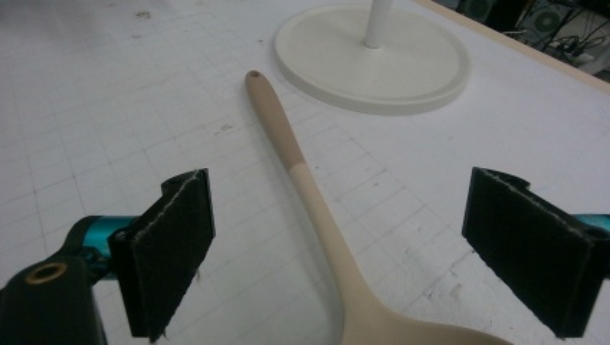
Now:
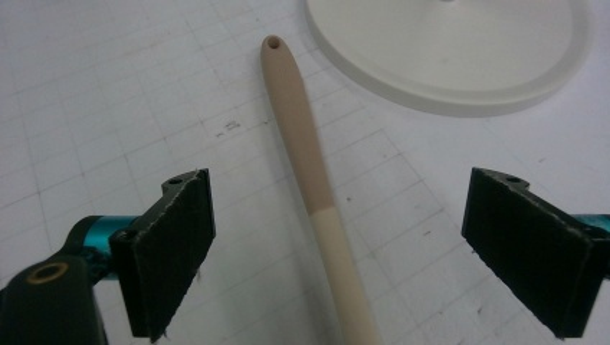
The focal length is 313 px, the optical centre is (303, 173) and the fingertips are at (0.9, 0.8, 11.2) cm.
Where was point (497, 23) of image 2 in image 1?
[410, 57]
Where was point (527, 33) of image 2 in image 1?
[431, 61]
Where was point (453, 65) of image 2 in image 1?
[383, 83]
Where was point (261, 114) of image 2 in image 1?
[247, 120]
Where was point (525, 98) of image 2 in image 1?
[441, 97]
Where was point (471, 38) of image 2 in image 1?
[393, 67]
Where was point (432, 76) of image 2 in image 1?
[369, 90]
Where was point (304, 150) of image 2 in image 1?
[282, 134]
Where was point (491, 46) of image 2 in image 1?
[408, 70]
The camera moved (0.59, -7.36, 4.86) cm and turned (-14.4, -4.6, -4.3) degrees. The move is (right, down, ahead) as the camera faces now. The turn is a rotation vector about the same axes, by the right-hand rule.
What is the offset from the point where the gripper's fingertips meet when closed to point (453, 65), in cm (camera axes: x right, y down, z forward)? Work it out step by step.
Same point in image 1: (383, 83)
Lens distortion: small
Corrected for the turn = (383, 83) rotated by (14.4, 4.6, 4.3) degrees = (432, -6)
Parallax in y = -6 - 65 = -71 px
Pixels from centre = -6 - 173 = -179 px
Depth = (focal length * move down - pixels from centre * move ahead) / parallax = (313 * (-7.36) - (-179) * 4.86) / (-71) = (-2303.68 - (-869.94)) / (-71) = -1433.74 / (-71) = 20.2 cm
Right of the camera = (x - centre x) * depth / focal length = (453 - 303) * 20.2 / 313 = 9.7 cm
Down from the camera = (y - centre y) * depth / focal length = (65 - 173) * 20.2 / 313 = -7.0 cm
From the fingertips = (right, down, depth) - fingertips = (9.7, -7.0, 20.2) - (0.9, 0.8, 11.2) = (8.8, -7.8, 9.0) cm
Is that point where the fingertips would close? no
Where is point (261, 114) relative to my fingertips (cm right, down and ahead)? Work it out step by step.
Same point in image 1: (247, 120)
Lens distortion: small
Corrected for the turn = (247, 120) rotated by (14.4, 4.6, 4.3) degrees = (277, 31)
Parallax in y = 31 - 114 = -83 px
Pixels from centre = 31 - 173 = -142 px
Depth = (focal length * move down - pixels from centre * move ahead) / parallax = (313 * (-7.36) - (-142) * 4.86) / (-83) = (-2303.68 - (-690.12)) / (-83) = -1613.56 / (-83) = 19.4 cm
Right of the camera = (x - centre x) * depth / focal length = (261 - 303) * 19.4 / 313 = -2.6 cm
Down from the camera = (y - centre y) * depth / focal length = (114 - 173) * 19.4 / 313 = -3.7 cm
From the fingertips = (right, down, depth) - fingertips = (-2.6, -3.7, 19.4) - (0.9, 0.8, 11.2) = (-3.5, -4.5, 8.2) cm
Is that point where the fingertips would close? no
